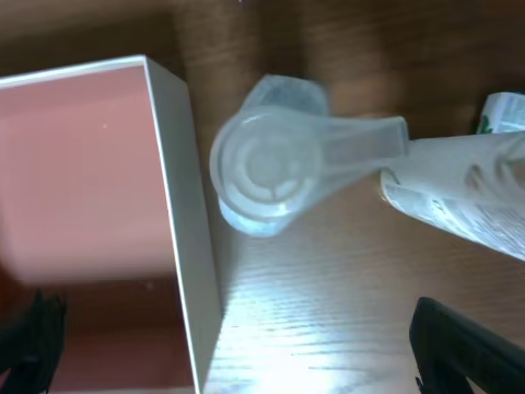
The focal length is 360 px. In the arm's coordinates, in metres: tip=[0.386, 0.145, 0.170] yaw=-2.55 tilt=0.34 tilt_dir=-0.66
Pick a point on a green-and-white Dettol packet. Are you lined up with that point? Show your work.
Green-and-white Dettol packet: pixel (492, 185)
Going straight down, the gripper lands at: (262, 216)
Offset right in the picture ≈ 0.078 m
Offset up in the picture ≈ 0.035 m
Picture right, in the arm's axes = (cos(yaw), sin(yaw)) = (cos(-2.55), sin(-2.55)) = (-0.830, -0.558)
Picture up, in the arm's axes = (-sin(yaw), cos(yaw)) = (0.558, -0.830)
Move = offset right * picture right + offset up * picture up = 0.078 * (-0.830, -0.558) + 0.035 * (0.558, -0.830) = (-0.045, -0.073) m
Goal = tip + move = (0.386, 0.145) + (-0.045, -0.073) = (0.341, 0.072) m
Length of the move = sqrt((-0.045)^2 + (-0.073)^2) = 0.086 m
Lined up (within 0.02 m)? 0.086 >= 0.02, so no
